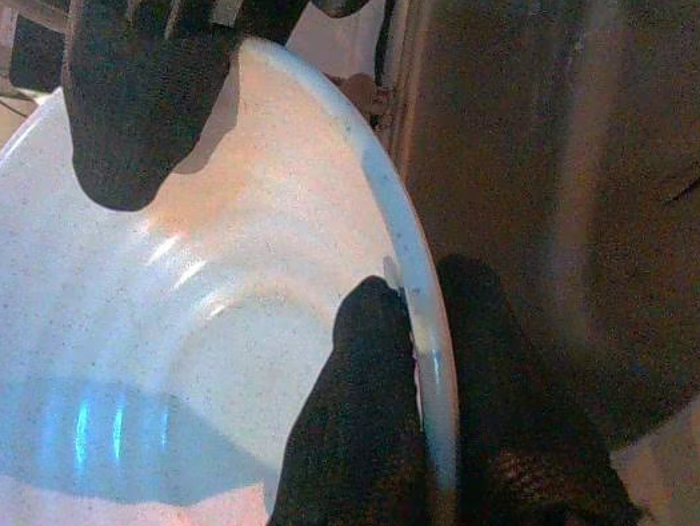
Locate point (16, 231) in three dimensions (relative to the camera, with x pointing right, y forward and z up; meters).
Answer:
(-0.097, 0.160, 0.009)

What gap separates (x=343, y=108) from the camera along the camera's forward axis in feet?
0.275

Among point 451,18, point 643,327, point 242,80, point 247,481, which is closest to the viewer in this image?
point 242,80

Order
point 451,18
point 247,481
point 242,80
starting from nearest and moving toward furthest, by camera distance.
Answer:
point 242,80 < point 247,481 < point 451,18

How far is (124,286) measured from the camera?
0.166m

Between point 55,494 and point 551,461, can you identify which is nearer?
point 551,461

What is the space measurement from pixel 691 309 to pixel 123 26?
36.4 centimetres

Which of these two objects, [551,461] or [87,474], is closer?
[551,461]

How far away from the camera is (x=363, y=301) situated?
0.264ft

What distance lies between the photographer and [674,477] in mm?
136

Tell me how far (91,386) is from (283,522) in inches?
5.10

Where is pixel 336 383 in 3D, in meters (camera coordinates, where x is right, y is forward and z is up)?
(-0.002, 0.068, -0.015)

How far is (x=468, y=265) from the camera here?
0.086m

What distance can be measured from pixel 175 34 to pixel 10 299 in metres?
0.103

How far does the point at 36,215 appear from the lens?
15.9 centimetres

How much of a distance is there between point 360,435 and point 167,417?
0.115 metres

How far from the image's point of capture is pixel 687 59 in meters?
0.390

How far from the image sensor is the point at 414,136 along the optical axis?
45.8 cm

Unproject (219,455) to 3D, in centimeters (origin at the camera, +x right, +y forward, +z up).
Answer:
(-3.5, 14.7, -5.3)

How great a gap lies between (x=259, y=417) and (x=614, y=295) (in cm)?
34.9

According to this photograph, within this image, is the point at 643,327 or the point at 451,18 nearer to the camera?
the point at 643,327

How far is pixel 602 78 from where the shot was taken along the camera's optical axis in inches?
18.06

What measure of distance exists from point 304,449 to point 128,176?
0.310ft
